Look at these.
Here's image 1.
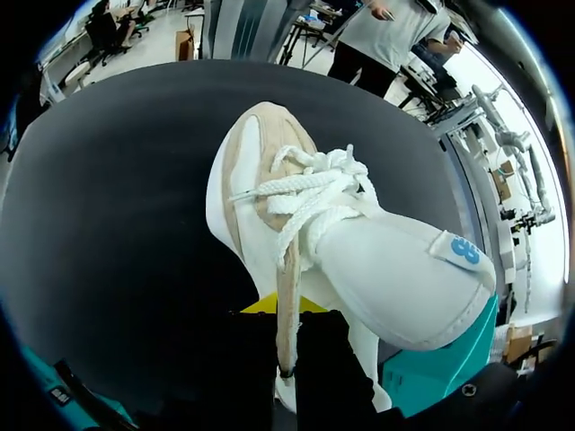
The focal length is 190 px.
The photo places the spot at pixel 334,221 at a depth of 87 mm.
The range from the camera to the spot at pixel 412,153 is 420 mm.
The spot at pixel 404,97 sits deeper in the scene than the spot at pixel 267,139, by 2464 mm.
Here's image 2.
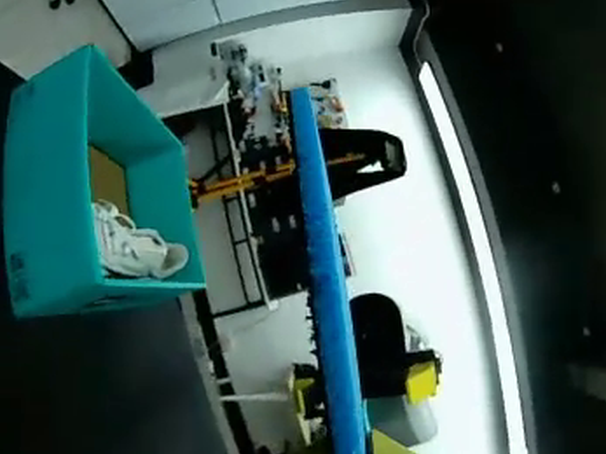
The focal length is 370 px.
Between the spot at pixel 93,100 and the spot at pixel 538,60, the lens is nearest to the spot at pixel 93,100.
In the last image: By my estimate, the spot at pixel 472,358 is 2980 mm from the camera.
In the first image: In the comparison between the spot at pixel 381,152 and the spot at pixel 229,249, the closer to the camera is the spot at pixel 229,249.
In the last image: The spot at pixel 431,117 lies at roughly 3414 mm from the camera.
